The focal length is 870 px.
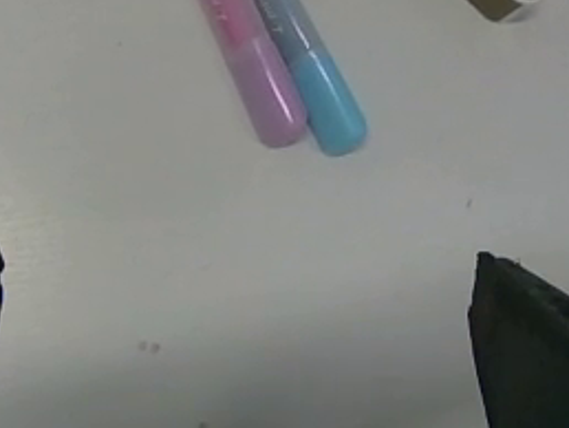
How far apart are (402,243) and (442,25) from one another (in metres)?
0.110

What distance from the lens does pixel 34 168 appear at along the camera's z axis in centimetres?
35.6

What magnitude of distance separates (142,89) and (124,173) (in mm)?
38

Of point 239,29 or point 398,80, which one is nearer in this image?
point 239,29

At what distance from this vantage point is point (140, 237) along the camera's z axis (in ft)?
1.200

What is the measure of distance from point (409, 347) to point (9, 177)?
0.189 metres

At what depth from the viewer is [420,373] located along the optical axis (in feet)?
1.294

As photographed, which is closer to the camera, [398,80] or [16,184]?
[16,184]

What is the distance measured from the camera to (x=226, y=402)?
0.368 metres

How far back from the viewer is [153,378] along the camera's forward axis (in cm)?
36.0

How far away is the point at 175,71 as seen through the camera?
0.379 meters

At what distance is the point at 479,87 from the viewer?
0.422 meters

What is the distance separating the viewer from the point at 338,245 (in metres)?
0.390

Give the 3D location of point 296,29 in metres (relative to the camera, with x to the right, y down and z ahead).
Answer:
(0.005, -0.082, 0.380)

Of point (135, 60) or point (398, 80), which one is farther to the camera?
point (398, 80)

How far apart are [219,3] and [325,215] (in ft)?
0.343

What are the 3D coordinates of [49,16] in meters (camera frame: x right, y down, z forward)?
(-0.101, -0.085, 0.366)

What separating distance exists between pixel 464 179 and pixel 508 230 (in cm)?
3.2

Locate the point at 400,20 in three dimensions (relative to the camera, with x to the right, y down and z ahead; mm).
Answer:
(56, -93, 414)

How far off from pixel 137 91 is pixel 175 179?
0.137 feet

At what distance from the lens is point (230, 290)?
0.374 m
